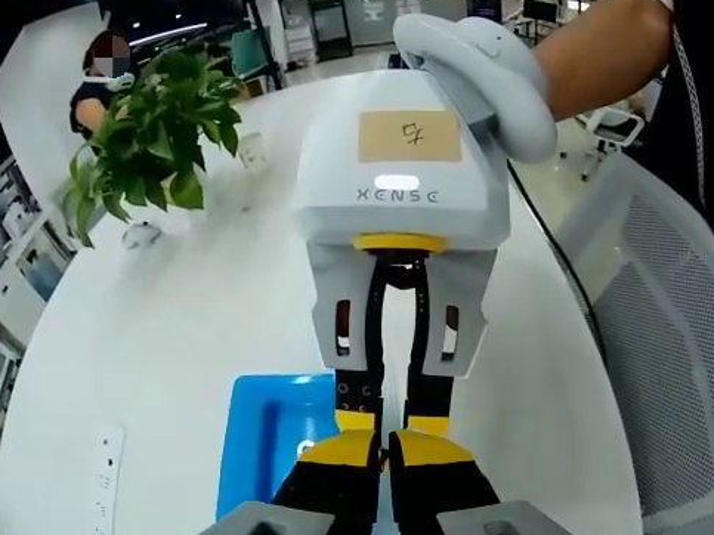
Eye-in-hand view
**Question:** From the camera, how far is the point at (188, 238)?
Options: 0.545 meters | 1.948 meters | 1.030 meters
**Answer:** 0.545 meters

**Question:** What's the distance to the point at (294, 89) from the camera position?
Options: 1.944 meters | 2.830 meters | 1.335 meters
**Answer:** 1.335 meters

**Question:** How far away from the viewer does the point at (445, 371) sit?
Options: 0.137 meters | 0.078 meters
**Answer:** 0.137 meters

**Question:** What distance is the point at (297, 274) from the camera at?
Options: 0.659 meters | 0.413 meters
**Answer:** 0.413 meters

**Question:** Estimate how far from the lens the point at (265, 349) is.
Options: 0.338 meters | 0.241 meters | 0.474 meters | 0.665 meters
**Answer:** 0.338 meters

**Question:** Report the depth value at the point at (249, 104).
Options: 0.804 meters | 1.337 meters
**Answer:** 1.337 meters

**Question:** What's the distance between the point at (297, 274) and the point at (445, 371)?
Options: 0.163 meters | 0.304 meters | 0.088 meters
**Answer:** 0.304 meters

